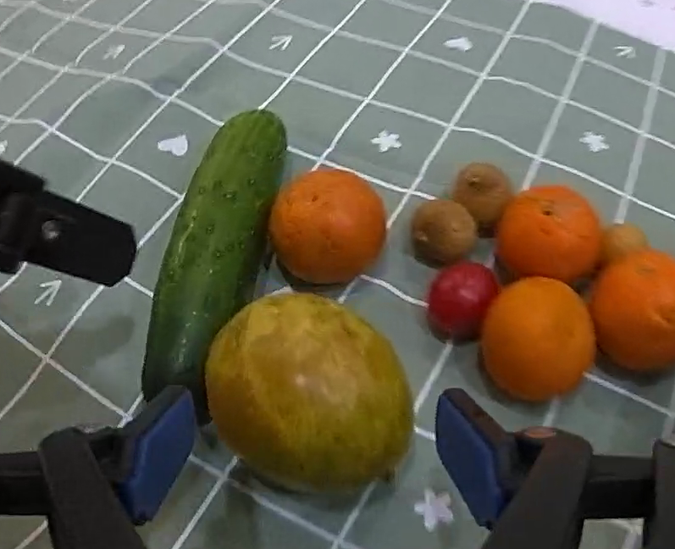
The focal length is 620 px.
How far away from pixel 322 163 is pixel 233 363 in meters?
0.141

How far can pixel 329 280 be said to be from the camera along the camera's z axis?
0.808 ft

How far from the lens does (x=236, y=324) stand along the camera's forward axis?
19.1 centimetres

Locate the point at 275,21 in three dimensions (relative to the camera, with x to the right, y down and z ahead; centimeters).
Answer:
(-3.7, -15.4, 36.6)

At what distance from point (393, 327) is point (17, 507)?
0.588ft

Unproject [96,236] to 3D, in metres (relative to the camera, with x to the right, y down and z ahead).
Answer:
(-0.057, -0.009, 0.142)

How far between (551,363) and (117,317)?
0.563 ft

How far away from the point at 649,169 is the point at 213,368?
0.232 metres

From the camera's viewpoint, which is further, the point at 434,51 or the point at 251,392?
the point at 434,51

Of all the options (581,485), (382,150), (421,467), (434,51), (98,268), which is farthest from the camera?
(434,51)

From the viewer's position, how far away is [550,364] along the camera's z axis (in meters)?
0.206

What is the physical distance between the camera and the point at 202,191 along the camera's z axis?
0.248 m

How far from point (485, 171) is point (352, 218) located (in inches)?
2.58

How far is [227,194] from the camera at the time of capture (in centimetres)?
24.7

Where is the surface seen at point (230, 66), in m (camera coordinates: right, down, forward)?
(-0.060, -0.117, 0.342)

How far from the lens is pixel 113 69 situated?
0.348 m

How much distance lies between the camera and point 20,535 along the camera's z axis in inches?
7.80

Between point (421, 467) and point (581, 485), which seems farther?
point (421, 467)

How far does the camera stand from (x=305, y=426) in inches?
6.74

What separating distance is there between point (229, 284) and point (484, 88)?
0.598 ft

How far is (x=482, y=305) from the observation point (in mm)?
230

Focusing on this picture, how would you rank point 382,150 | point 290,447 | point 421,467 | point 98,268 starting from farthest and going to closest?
point 382,150 → point 421,467 → point 290,447 → point 98,268

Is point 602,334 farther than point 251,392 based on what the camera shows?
Yes
